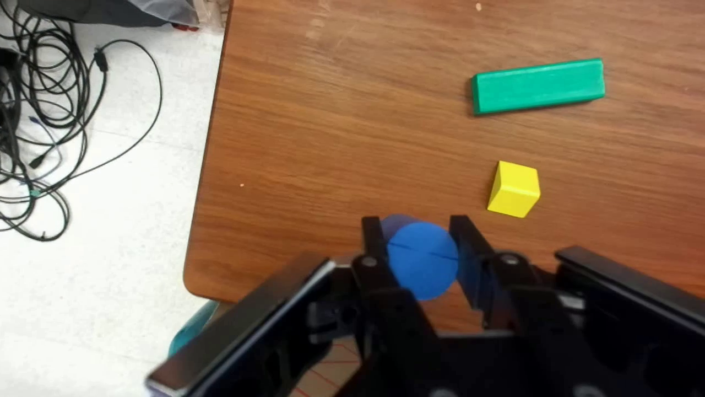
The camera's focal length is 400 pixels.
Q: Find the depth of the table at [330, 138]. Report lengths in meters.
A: 0.320 meters from the camera.
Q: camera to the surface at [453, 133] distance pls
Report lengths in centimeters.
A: 31.5 centimeters or so.
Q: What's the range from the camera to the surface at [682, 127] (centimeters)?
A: Looks like 30.6 centimeters.
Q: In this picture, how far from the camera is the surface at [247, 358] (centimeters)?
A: Looks like 8.6 centimeters.
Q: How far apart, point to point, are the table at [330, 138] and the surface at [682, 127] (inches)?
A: About 10.5 inches.
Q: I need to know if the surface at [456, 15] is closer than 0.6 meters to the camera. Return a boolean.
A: True
